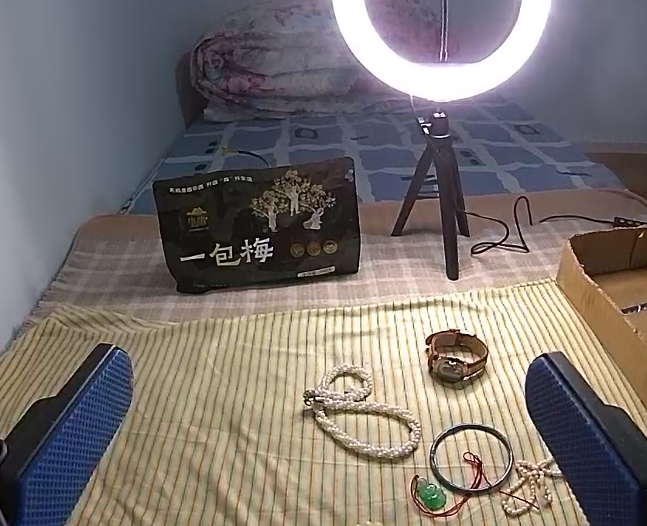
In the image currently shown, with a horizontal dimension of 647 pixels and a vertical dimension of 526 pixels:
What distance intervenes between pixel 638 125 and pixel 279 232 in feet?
6.786

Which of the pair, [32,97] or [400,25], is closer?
[32,97]

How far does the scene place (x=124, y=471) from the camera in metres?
0.358

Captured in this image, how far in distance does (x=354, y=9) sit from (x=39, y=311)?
0.531 m

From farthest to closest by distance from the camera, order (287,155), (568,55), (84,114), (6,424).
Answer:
(568,55) → (287,155) → (84,114) → (6,424)

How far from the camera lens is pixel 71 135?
26.39 inches

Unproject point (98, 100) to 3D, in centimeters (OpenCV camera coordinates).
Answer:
(-40.8, -28.4, 75.8)

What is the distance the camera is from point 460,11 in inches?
62.17

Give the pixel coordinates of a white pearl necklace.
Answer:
(361,413)

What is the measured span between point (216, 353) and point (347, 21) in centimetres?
38.2

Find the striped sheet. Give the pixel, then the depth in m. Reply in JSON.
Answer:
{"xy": [199, 502], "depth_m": 0.339}

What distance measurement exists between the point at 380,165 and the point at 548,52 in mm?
1248

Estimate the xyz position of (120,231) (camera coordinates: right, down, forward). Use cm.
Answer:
(-32.2, -4.5, 71.0)

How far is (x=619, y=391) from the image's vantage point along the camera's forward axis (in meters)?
0.395

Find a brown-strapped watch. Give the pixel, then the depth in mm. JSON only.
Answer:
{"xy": [456, 359], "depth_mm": 436}

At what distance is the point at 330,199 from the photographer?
56.3cm

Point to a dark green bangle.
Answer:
(471,457)

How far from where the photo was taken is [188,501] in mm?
339

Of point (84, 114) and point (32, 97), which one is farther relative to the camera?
point (84, 114)

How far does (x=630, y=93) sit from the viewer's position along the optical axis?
1.745 metres

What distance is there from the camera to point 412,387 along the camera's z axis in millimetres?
441
